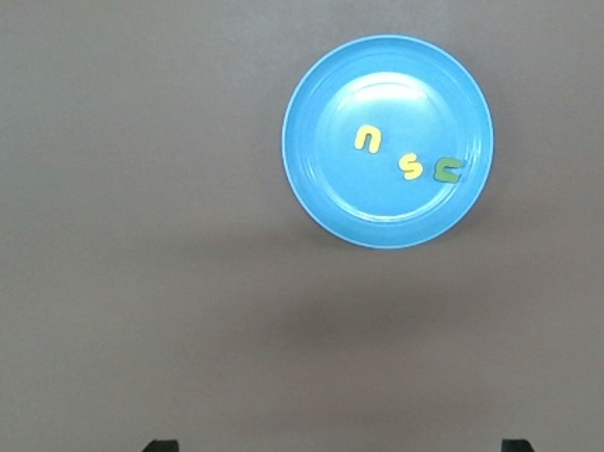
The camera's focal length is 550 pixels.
- width of the blue plate located at (386, 134) in scene (inches): 7.7
- the blue plate located at (386, 134) distance from lens (inches): 20.7
